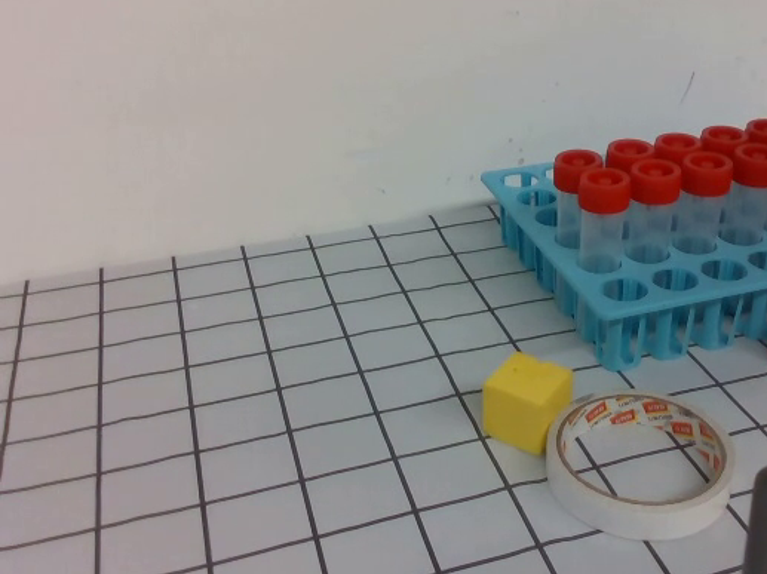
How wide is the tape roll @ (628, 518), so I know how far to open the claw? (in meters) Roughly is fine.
0.09 m
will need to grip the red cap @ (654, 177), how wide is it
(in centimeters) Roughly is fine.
3 cm
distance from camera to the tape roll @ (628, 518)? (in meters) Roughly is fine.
0.42 m
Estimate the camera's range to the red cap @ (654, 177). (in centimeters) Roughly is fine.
51 cm
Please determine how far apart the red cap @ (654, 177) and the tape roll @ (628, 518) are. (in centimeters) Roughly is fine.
20 cm
